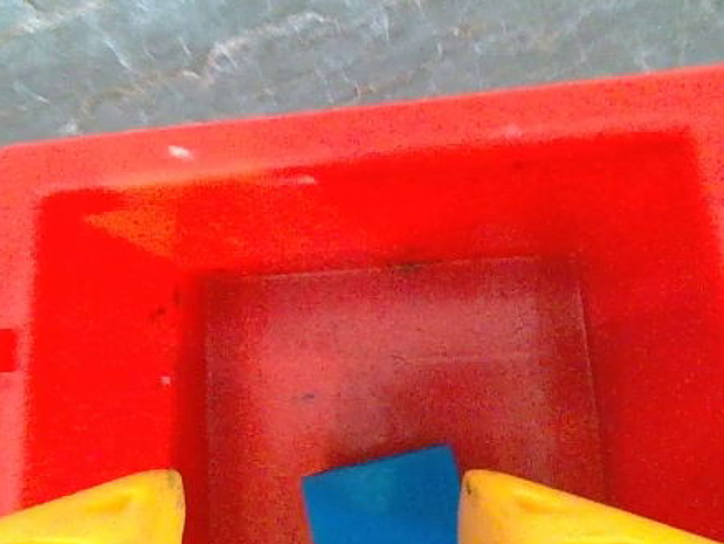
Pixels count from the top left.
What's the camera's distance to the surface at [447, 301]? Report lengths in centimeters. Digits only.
16.7
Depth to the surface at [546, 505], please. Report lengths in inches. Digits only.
3.2
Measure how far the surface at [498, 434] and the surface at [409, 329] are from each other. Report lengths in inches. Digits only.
1.3
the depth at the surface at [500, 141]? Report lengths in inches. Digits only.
3.8
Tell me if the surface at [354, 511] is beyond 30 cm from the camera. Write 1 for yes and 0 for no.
0
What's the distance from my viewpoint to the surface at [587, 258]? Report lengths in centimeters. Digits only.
15.6
